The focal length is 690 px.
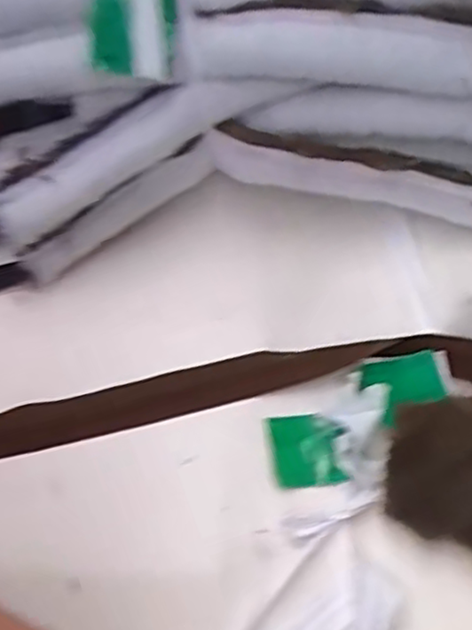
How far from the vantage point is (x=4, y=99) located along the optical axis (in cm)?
41.0

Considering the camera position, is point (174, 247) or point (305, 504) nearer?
point (305, 504)

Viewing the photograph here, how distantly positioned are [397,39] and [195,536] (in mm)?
302

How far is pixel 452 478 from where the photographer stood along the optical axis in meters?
0.391

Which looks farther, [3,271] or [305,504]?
[3,271]

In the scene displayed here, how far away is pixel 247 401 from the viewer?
43.6 centimetres

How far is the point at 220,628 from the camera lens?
0.373 metres

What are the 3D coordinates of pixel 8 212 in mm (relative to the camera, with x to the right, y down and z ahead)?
(-140, -62, 426)

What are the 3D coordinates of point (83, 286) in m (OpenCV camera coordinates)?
(-0.102, -0.019, 0.463)

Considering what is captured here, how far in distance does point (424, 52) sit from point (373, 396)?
0.629 ft

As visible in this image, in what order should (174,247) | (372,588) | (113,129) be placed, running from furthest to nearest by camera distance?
(174,247) → (113,129) → (372,588)

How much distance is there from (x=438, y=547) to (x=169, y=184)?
0.277 meters

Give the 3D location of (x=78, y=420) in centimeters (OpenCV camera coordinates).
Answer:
(-9.8, 6.6, 42.2)

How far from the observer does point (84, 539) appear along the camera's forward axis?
0.389 m

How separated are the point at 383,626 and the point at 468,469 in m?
0.101

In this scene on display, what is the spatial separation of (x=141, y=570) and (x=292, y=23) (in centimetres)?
32.1

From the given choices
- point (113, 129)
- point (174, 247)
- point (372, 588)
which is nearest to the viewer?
point (372, 588)

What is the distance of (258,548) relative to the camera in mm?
396

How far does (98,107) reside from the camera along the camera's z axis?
1.378ft

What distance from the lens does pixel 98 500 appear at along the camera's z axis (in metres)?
0.397

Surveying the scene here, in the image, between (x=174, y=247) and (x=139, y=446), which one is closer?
(x=139, y=446)

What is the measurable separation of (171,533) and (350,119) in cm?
26.9

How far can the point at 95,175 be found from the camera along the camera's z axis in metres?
0.426
